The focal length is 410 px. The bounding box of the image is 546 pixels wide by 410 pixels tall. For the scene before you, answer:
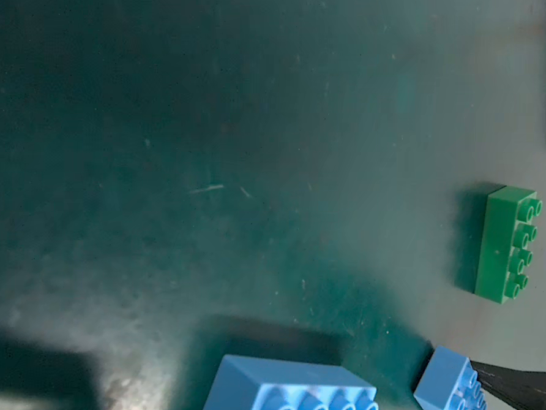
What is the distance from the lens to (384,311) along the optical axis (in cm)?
17.2

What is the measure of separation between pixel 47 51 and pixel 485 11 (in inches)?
6.90

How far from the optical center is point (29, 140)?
0.09 m

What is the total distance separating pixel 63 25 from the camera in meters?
0.09

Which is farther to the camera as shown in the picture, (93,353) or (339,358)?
(339,358)

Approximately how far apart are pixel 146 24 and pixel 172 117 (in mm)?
17

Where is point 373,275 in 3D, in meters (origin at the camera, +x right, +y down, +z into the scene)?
(0.041, 0.027, 0.161)

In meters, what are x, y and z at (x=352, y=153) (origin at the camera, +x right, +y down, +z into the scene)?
(0.028, -0.016, 0.140)

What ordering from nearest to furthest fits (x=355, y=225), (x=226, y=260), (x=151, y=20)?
(x=151, y=20) < (x=226, y=260) < (x=355, y=225)

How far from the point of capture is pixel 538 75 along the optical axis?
23.9 cm

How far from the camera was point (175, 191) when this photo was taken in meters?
0.10

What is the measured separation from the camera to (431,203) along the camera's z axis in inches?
7.11

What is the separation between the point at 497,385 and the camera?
219 mm

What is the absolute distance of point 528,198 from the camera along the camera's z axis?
21.5 centimetres

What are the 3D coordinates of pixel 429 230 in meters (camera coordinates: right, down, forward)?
(0.074, 0.011, 0.184)

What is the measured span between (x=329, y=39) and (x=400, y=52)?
0.121 ft

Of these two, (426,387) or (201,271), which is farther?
(426,387)

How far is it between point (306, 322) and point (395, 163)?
67 millimetres

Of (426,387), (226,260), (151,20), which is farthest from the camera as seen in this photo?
(426,387)

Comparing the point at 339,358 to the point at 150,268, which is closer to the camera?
the point at 150,268

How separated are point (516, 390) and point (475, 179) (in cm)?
12.2

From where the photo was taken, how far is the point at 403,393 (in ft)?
0.66
